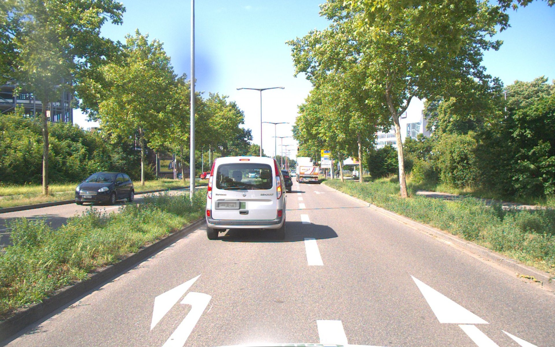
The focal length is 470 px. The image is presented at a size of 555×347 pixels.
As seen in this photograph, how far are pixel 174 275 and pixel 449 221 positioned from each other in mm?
7622

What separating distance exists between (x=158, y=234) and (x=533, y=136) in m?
20.3

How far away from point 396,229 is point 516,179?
49.3ft

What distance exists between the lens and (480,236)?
9686 millimetres

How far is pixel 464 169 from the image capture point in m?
33.4

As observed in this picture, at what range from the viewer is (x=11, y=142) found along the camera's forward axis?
135 feet

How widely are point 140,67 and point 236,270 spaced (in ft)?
101

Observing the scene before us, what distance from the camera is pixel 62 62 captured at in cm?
2085

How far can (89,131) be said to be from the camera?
224 ft

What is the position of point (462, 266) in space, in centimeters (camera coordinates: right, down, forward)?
(290, 147, 747)

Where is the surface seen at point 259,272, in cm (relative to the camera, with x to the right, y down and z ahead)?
(-35, 146, 705)

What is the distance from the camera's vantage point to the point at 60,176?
151ft

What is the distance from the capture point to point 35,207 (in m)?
19.2

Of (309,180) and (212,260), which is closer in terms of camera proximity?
(212,260)

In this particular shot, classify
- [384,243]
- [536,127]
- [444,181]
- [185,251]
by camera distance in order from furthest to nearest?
[444,181] > [536,127] > [384,243] > [185,251]

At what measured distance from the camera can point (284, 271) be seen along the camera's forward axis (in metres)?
7.12

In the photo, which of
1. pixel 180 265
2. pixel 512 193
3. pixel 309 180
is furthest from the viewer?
pixel 309 180

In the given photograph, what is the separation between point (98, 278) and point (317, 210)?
42.0 ft

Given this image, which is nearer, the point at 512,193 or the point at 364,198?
the point at 364,198

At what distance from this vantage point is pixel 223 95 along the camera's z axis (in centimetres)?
7233

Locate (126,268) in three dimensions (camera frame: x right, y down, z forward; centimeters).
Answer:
(-240, 144, 722)

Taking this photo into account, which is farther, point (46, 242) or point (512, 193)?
point (512, 193)

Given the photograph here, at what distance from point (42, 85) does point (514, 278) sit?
76.0 ft
